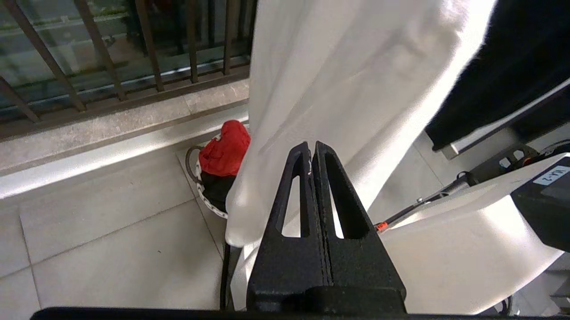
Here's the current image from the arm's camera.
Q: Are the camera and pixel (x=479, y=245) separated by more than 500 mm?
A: no
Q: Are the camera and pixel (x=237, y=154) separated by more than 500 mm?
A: yes
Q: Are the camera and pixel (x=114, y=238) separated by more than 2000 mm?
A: no
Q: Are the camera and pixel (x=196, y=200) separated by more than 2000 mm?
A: no
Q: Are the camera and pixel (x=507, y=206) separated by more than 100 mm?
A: yes
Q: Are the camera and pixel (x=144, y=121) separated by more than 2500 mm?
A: no
